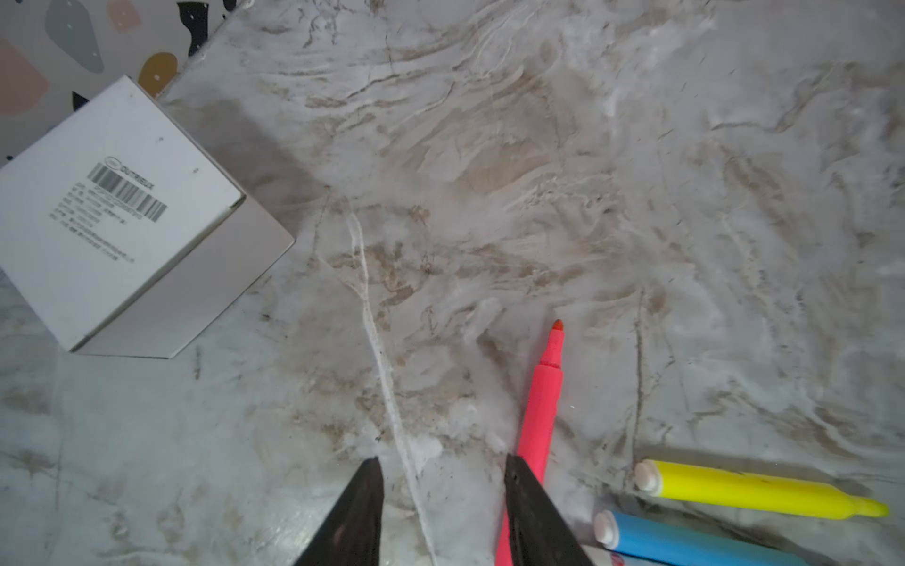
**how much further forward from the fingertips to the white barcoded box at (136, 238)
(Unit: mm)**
71mm

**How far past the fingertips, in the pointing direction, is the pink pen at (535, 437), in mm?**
49mm

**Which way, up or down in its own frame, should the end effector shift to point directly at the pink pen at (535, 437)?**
down

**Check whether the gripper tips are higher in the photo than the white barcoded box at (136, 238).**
no

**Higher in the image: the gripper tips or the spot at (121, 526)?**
the gripper tips

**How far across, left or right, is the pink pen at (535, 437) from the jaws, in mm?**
right: 44mm

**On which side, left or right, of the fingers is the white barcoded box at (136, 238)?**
left

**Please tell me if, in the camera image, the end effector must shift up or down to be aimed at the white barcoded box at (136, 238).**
up

